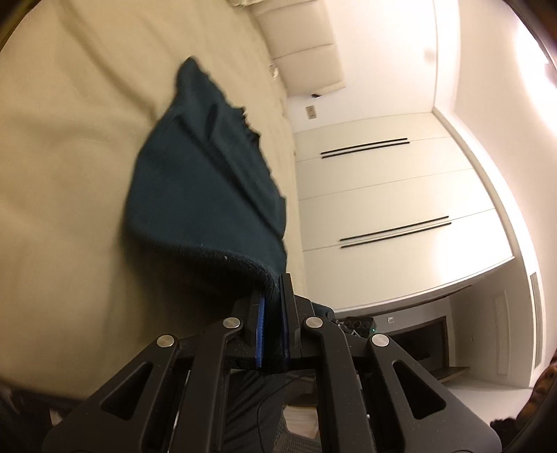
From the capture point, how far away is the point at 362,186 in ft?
6.301

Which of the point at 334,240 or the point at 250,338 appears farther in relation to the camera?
the point at 334,240

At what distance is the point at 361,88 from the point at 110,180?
2.470 meters

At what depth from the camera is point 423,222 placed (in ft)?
5.321

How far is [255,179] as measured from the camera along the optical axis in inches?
17.23

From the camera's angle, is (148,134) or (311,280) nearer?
(148,134)

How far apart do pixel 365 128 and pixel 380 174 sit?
25.91 inches

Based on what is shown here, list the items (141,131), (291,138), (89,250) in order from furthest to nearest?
(291,138) > (141,131) > (89,250)

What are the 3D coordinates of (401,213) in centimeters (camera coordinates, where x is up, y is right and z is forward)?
(11.3, 118.0, 172.3)

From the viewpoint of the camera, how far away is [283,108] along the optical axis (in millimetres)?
1354

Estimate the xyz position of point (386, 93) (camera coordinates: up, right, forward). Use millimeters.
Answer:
(1491, 1296, 1847)

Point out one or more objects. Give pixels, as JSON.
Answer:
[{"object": "dark teal knitted garment", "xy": [205, 194]}, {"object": "beige bed", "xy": [70, 139]}]

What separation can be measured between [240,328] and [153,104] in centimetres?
24.3

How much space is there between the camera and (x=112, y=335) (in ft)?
0.356

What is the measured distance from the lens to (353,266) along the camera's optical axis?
1.701 metres

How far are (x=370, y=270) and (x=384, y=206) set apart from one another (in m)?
0.607

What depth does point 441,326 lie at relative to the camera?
8.486 feet

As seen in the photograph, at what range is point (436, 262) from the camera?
148.2cm
